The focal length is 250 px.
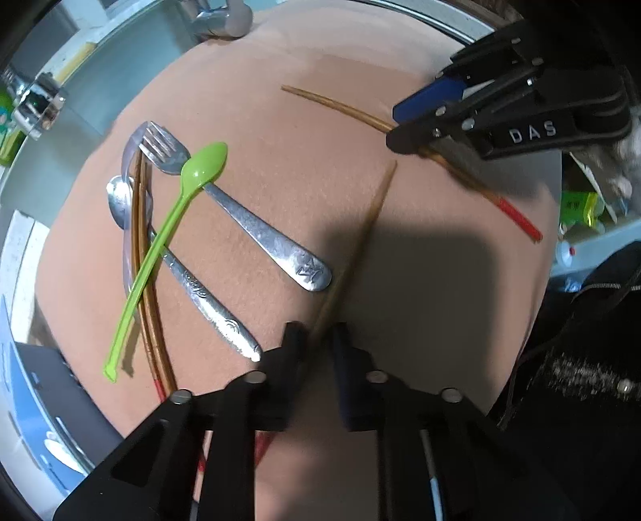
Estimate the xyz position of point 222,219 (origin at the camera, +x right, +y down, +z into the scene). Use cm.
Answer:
(-5.5, -2.7, 13.3)

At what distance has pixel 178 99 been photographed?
0.154m

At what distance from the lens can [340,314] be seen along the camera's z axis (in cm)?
12.4

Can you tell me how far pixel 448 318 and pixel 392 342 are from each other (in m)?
0.035

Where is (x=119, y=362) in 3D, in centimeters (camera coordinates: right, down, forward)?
(-14.0, 6.8, 12.4)

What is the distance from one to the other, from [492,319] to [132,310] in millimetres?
220

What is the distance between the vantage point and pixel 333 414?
11.5 cm

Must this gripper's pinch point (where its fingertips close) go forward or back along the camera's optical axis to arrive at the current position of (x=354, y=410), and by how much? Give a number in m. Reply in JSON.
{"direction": "back", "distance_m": 0.064}

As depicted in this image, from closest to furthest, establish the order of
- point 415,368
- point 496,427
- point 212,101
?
point 496,427 < point 415,368 < point 212,101

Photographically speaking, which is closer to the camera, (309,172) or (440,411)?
(440,411)

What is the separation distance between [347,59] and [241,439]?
250 millimetres

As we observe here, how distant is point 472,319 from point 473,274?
2.7 centimetres

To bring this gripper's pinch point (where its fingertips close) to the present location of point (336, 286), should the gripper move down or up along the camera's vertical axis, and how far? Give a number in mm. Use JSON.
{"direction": "up", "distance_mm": 25}

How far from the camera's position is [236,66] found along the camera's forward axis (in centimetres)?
15.8

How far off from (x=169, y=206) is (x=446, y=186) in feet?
0.579

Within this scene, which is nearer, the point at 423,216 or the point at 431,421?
the point at 431,421

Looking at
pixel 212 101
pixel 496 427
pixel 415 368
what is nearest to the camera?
pixel 496 427

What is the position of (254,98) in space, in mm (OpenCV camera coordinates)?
(-46, -125, 149)

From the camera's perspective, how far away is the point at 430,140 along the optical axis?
0.114m

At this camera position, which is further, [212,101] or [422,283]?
[212,101]

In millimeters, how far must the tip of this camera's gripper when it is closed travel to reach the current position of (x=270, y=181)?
89

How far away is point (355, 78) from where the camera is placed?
151 mm

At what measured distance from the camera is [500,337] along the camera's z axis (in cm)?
11.8

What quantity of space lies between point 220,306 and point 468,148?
0.633 ft

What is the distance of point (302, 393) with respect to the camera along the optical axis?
11.8cm

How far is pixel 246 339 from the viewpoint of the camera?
12.2 cm

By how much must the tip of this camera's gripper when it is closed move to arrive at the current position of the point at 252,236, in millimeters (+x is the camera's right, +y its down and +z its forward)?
(-35, -51, 1)
